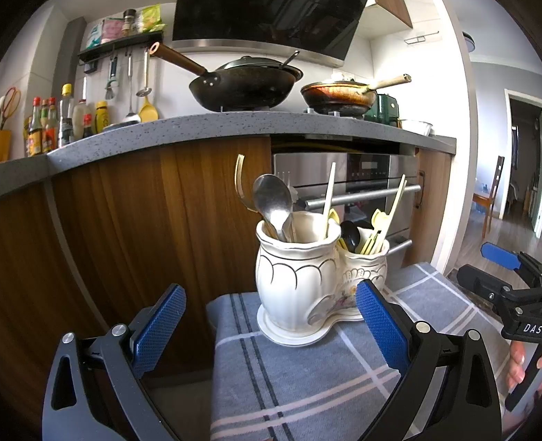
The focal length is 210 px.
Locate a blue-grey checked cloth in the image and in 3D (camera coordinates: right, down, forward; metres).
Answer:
(299, 383), at (0.032, 0.182, 0.186)

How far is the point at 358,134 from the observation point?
0.451m

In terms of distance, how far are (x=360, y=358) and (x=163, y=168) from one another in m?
0.423

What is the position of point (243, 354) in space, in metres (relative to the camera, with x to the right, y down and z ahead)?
(-0.034, 0.168, 0.227)

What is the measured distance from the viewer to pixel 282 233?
0.738 feet

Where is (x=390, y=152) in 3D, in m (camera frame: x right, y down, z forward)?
(0.423, -0.241, 0.641)

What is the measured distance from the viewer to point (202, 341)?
0.506m

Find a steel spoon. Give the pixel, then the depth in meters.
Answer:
(273, 200), 0.217 meters

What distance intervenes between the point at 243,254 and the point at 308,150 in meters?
0.274

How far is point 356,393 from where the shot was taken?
16.2 cm

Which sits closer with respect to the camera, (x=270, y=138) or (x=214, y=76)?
(x=270, y=138)

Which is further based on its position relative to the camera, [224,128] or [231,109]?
[231,109]

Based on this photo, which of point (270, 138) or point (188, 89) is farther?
point (188, 89)

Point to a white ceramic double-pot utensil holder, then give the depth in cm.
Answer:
(306, 279), 18.8 cm

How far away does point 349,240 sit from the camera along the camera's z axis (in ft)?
0.876

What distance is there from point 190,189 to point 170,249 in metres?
0.127

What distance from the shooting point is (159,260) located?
387 mm

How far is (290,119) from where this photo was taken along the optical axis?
1.232 feet

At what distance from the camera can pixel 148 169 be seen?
1.067 feet

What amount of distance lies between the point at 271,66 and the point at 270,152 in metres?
0.298
